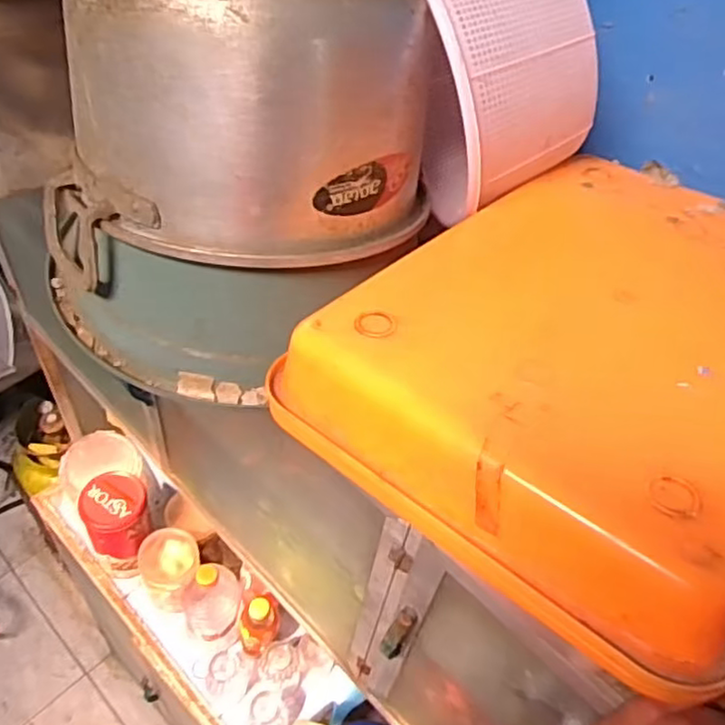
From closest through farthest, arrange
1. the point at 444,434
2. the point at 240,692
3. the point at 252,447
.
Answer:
the point at 444,434 < the point at 252,447 < the point at 240,692

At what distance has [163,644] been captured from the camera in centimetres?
108.8

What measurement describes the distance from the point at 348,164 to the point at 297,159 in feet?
0.10

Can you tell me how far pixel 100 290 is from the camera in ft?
1.44

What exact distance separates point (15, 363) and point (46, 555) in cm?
63.8

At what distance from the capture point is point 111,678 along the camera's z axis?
182.4cm

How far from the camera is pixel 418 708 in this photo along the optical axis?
0.61m

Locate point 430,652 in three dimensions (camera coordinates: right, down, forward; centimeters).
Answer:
(5.2, 22.3, 52.2)

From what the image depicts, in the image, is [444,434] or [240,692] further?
[240,692]

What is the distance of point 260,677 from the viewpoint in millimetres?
1032

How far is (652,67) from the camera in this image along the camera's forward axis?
498mm

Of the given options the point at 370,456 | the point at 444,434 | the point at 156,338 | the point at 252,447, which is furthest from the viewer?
the point at 252,447

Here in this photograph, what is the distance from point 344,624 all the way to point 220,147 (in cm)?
45.0

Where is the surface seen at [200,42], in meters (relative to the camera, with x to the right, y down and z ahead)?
(-0.083, -0.163, 0.341)

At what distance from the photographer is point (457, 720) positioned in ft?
1.78

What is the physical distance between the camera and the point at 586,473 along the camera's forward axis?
0.29 meters

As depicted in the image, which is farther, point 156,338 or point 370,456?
point 156,338

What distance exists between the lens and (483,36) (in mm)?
405

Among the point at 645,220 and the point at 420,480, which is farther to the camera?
the point at 645,220

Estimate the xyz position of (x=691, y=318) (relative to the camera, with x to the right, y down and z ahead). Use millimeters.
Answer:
(184, -25, 381)

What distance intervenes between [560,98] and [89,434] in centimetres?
103.8

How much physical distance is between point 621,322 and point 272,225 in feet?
0.68

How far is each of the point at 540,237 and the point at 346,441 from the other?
20.1 centimetres
